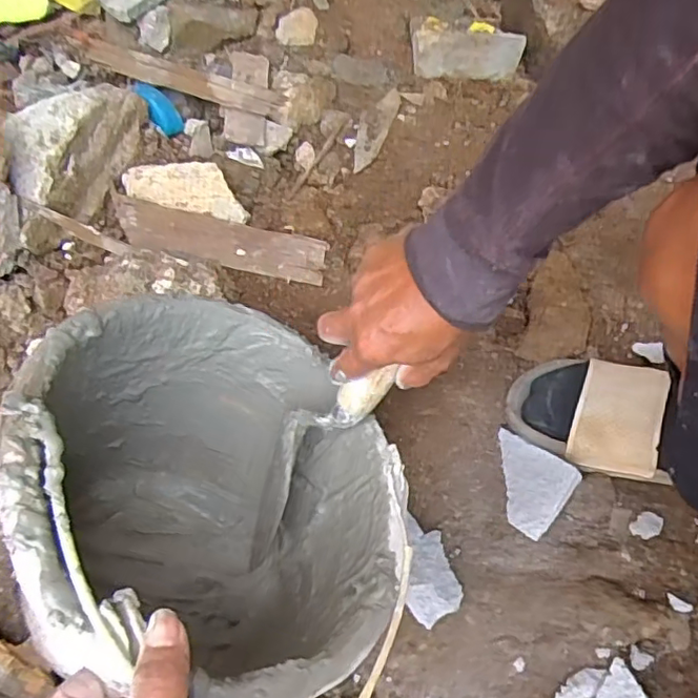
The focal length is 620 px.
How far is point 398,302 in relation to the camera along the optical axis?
36.2cm

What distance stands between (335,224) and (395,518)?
1.168 feet

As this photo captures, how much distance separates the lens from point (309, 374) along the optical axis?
505mm

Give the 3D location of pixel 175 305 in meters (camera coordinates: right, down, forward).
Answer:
(-0.133, -0.033, 0.474)

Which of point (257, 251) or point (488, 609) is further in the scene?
point (257, 251)

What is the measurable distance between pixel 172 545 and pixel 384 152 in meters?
0.48

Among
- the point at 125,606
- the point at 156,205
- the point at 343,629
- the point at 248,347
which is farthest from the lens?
the point at 156,205

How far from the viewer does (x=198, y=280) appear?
57.2 cm

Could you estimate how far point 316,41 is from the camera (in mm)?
742

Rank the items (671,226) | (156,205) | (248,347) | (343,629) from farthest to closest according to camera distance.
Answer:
(156,205)
(248,347)
(343,629)
(671,226)

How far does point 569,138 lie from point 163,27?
55.0 cm

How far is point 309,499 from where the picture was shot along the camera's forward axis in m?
0.51

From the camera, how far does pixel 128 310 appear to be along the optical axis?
1.463ft

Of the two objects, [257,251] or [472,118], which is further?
[472,118]

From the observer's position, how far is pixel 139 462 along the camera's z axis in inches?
21.71

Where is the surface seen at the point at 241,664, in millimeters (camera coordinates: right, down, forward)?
(-81, 237, 463)

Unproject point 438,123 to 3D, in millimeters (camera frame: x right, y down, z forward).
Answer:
(105, -264, 724)

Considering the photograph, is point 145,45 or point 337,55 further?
point 337,55

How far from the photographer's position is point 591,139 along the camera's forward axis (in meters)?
0.28

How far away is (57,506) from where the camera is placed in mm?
311

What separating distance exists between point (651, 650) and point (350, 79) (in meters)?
0.67

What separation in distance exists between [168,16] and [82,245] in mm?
274

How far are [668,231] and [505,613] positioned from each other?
0.38 metres
